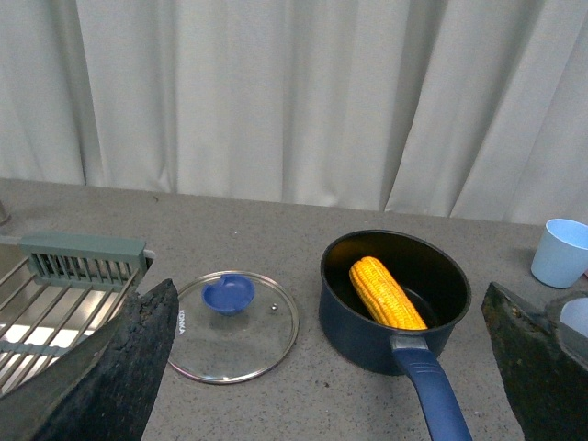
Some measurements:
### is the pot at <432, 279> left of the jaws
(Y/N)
N

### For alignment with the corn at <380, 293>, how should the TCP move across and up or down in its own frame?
Move 9.2 centimeters right and 21.5 centimeters down.

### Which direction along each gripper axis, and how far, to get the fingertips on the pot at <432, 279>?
The gripper should go 17.0 centimeters right, 23.1 centimeters down and 29.7 centimeters forward.

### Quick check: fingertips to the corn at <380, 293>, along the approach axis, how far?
25.2 centimeters more.

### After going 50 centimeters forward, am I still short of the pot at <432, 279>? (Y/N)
N

